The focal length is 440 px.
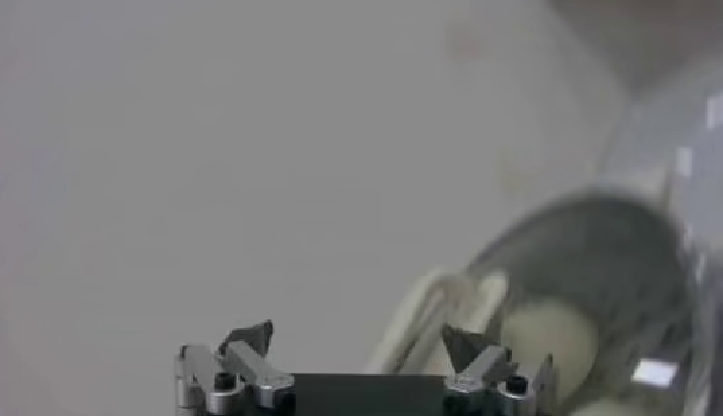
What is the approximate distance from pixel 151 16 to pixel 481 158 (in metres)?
0.52

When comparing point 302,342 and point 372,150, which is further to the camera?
point 372,150

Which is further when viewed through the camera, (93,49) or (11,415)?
(93,49)

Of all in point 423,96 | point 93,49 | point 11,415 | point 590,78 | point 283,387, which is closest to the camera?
point 283,387

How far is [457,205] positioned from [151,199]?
0.42m

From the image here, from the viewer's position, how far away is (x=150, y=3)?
613 millimetres

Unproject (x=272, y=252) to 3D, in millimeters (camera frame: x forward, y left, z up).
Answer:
(580, 118, -59)

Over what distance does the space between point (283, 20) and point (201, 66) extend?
5.51 inches

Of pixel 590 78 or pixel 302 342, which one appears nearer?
pixel 302 342

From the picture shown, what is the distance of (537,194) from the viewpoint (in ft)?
2.32

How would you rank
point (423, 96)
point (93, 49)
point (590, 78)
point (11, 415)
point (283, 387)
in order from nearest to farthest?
1. point (283, 387)
2. point (11, 415)
3. point (93, 49)
4. point (423, 96)
5. point (590, 78)

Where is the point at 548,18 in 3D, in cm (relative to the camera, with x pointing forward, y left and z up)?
(78.3, -32.0, 32.5)

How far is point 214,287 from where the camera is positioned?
55.1 centimetres

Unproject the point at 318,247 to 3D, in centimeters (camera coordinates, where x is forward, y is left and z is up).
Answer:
(59.8, 5.9, -5.3)

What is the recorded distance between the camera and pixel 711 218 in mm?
507

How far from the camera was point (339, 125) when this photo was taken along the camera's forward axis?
2.108ft

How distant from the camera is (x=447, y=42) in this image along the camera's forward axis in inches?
28.26

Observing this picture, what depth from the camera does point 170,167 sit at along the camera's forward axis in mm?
570

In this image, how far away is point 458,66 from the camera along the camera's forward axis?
71.5 cm

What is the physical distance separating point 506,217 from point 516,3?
14.66 inches

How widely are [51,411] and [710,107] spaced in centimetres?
94.2

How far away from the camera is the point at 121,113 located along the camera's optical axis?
22.49 inches

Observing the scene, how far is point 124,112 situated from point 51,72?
0.340ft
